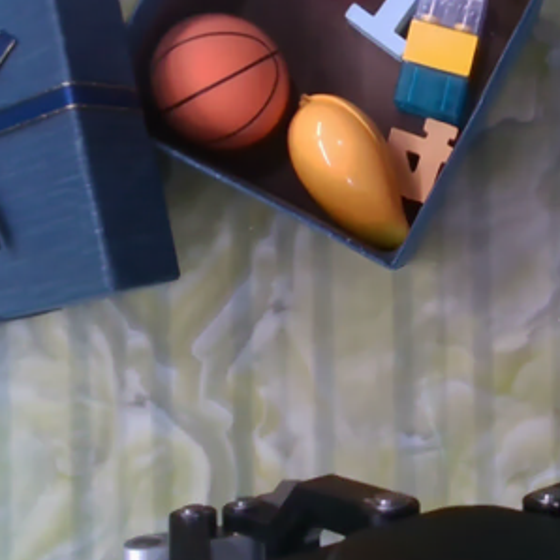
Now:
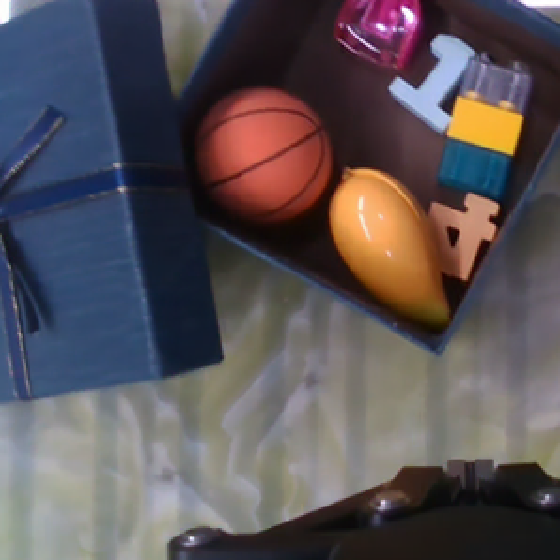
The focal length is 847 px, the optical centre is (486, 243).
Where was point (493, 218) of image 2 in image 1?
[451, 142]
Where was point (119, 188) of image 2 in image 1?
[68, 106]
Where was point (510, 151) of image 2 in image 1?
[465, 72]
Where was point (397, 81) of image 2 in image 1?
[354, 8]
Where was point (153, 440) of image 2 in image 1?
[125, 367]
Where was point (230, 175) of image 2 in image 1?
[183, 98]
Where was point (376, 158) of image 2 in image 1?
[335, 86]
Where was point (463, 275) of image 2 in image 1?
[422, 198]
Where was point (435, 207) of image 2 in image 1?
[394, 133]
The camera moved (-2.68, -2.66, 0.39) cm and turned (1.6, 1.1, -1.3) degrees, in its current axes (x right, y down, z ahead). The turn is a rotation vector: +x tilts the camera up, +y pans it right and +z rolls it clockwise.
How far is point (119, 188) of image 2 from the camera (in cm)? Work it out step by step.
In image 1: (68, 106)
Lens distortion: small
With the camera's turn undone = (68, 106) rotated by (-1.6, -1.1, 1.3) degrees = (52, 119)
Disparity in y = 119 - 188 = -69 px
Pixels from centre = 119 - 243 = -124 px
Depth = (focal length × move down - pixels from centre × move ahead) / disparity = (847 × (-2.66) - (-124) × 0.39) / (-69) = (-2253.02 - (-48.36)) / (-69) = -2204.66 / (-69) = 32.0 cm
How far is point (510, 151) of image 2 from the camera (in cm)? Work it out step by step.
In image 1: (465, 72)
Lens distortion: small
With the camera's turn undone = (465, 72) rotated by (-1.6, -1.1, 1.3) degrees = (452, 96)
Disparity in x = 452 - 510 = -58 px
Pixels from centre = 452 - 486 = -34 px
Depth = (focal length × move right - pixels from centre × move ahead) / disparity = (847 × (-2.68) - (-34) × 0.39) / (-58) = (-2269.96 - (-13.26)) / (-58) = -2256.7 / (-58) = 38.9 cm
